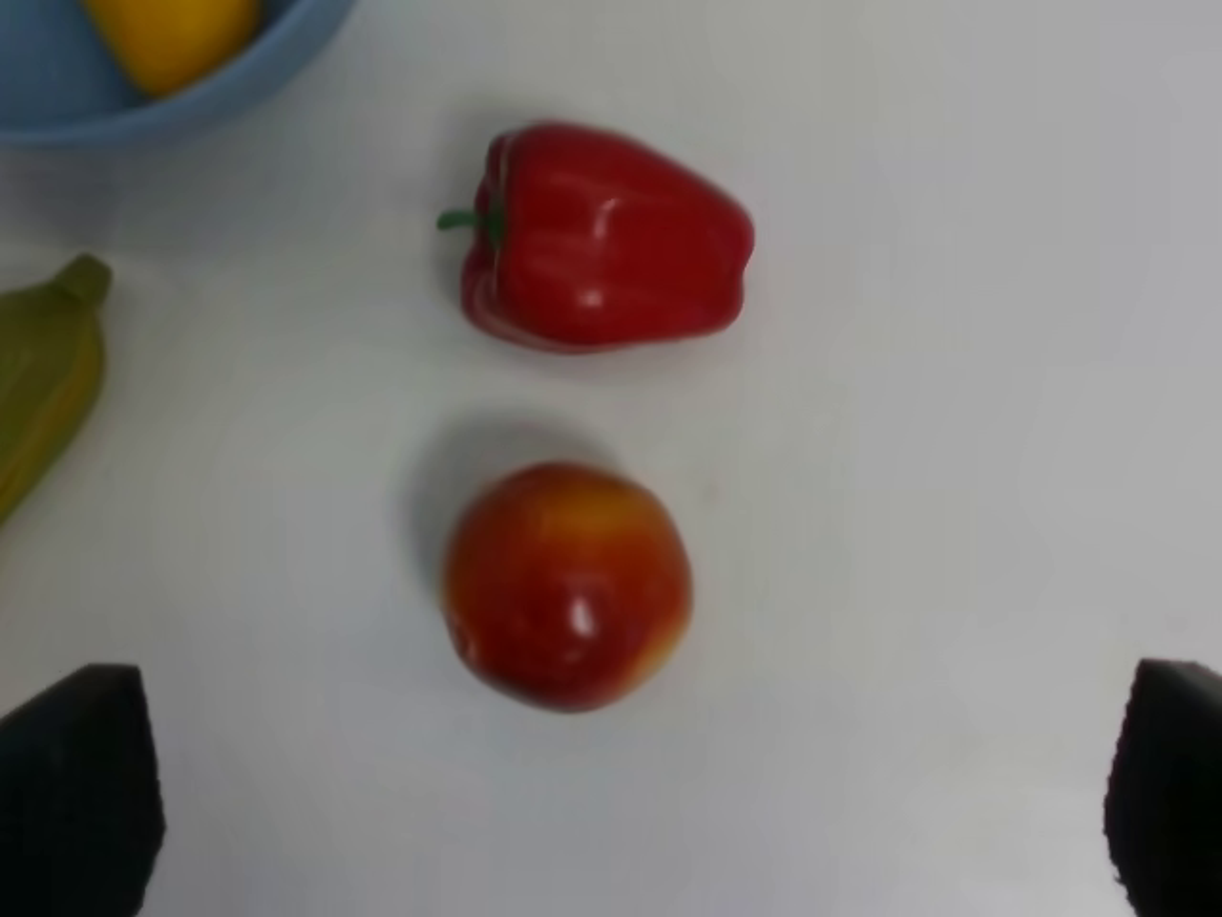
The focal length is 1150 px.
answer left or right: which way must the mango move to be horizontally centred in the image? right
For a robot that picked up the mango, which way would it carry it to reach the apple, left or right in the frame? right
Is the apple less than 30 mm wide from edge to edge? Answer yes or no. no
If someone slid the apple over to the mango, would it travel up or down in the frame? up
